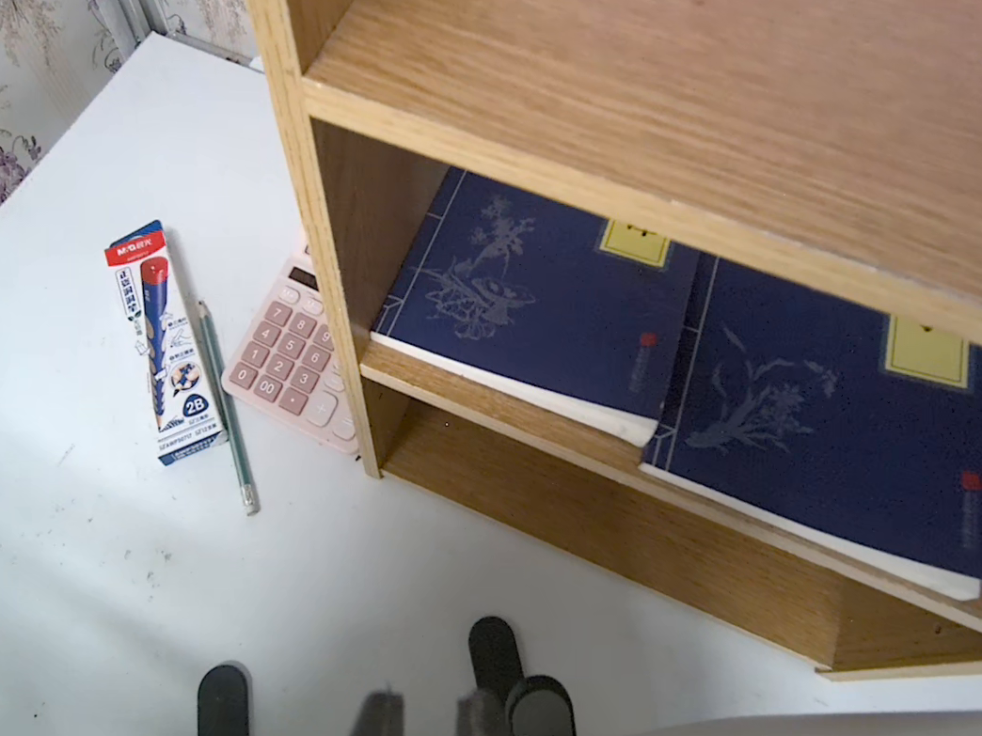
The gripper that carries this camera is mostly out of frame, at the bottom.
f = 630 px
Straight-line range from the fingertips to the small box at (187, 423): 395 mm.
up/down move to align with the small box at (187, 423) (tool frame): Down by 149 mm.
